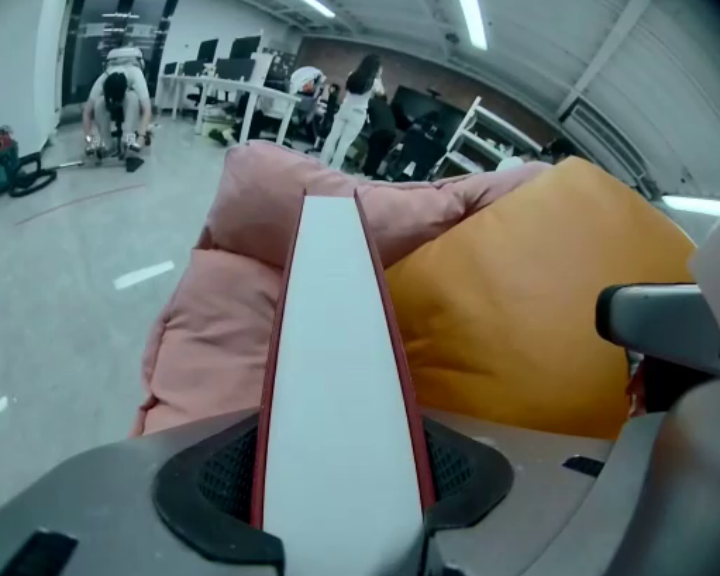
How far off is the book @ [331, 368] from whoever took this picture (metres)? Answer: Looks like 0.086 metres.
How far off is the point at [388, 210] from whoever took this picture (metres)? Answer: Looks like 0.321 metres.
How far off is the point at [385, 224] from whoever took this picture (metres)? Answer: Looks like 0.318 metres.
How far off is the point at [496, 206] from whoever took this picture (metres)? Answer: Looks like 0.295 metres.
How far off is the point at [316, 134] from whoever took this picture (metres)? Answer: Looks like 3.132 metres.
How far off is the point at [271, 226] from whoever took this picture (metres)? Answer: Looks like 0.261 metres.
